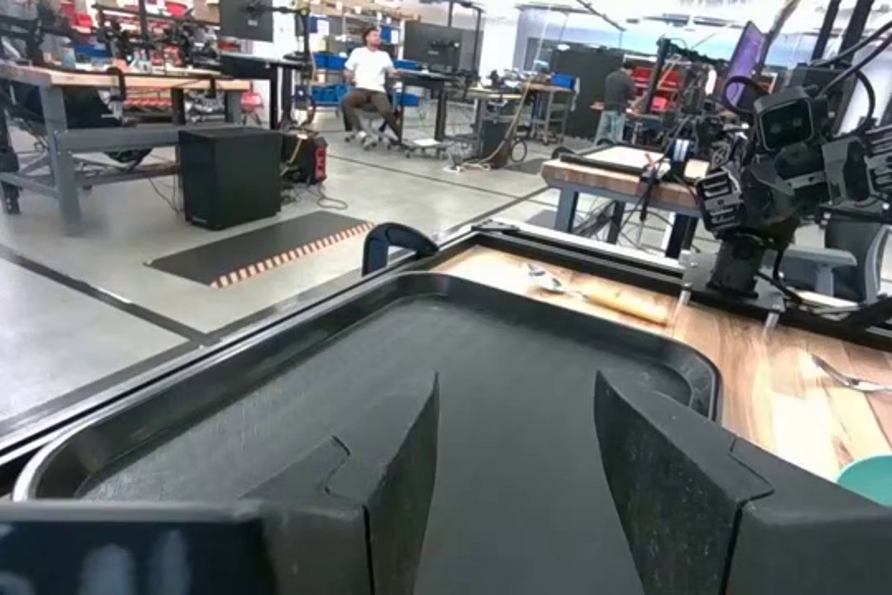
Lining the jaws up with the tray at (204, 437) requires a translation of 19.0 cm to the left and 14.8 cm down.
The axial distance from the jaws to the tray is 20.2 cm.
